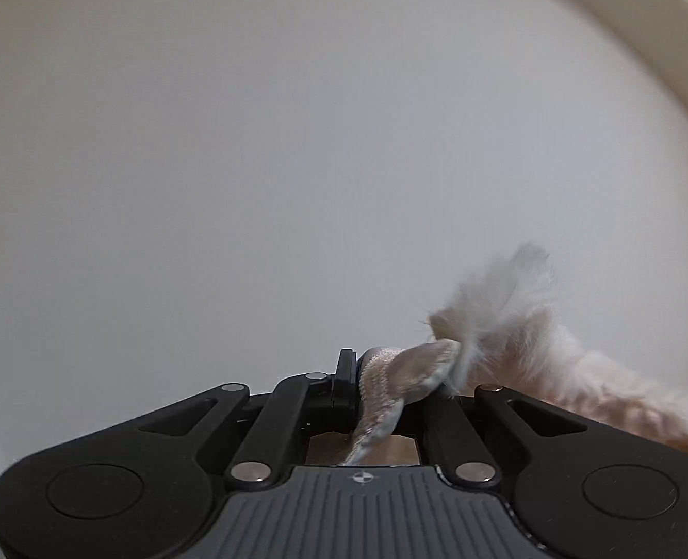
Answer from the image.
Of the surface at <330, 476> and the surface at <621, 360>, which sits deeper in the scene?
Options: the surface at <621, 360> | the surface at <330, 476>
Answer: the surface at <621, 360>
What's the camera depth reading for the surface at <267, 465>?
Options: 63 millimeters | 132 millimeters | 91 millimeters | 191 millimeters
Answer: 63 millimeters
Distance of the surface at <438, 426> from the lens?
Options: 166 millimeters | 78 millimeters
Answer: 78 millimeters
